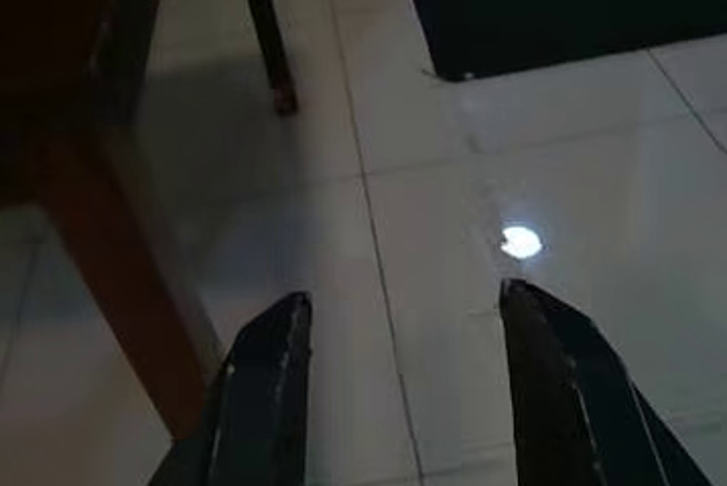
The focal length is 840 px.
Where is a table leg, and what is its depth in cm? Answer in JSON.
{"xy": [112, 222], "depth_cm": 42.5}
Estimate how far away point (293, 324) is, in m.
0.099
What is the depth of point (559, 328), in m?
0.092
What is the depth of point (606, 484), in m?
0.072
